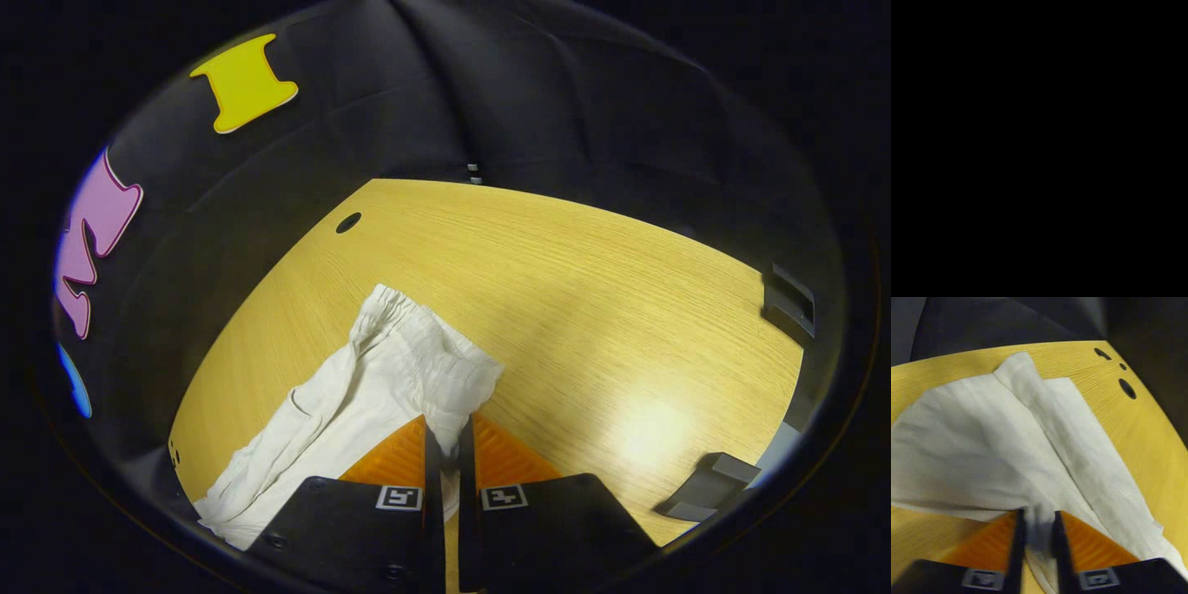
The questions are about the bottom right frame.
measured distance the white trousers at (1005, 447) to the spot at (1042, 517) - 63 mm
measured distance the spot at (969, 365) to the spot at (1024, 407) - 67 mm
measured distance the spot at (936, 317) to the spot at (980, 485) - 495 mm
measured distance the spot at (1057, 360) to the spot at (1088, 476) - 186 mm
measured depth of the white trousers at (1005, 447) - 152 mm
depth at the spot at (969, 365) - 167 mm
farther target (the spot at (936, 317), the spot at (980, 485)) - the spot at (936, 317)
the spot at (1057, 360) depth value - 267 mm
